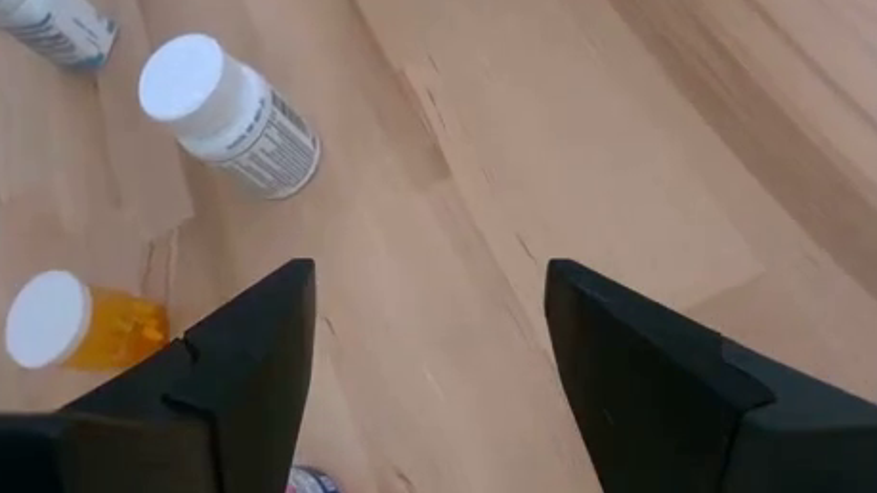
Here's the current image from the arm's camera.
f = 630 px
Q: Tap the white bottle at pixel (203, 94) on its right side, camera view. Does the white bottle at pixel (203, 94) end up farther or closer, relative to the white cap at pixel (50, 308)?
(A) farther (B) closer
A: B
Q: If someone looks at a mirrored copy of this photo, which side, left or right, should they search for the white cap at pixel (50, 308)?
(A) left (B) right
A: B
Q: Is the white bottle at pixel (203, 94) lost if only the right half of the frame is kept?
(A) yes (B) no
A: A
